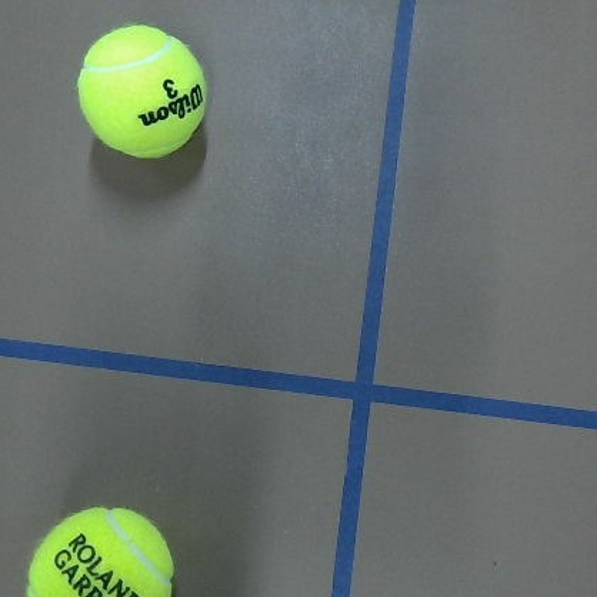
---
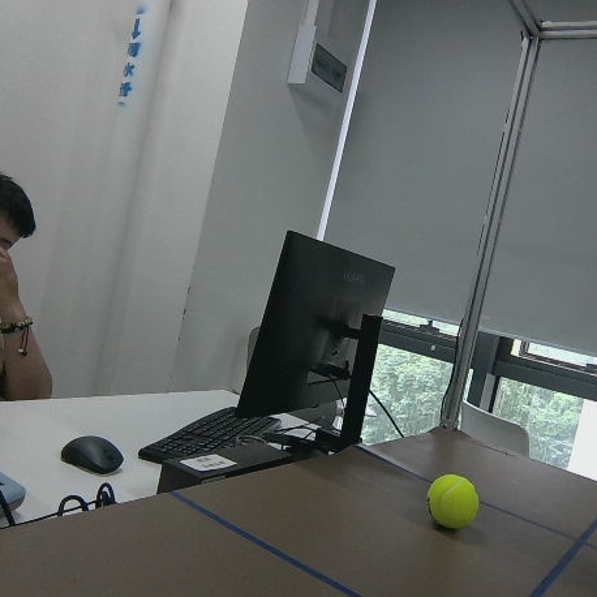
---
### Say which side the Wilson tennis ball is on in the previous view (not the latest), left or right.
left

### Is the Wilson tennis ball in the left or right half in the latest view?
right

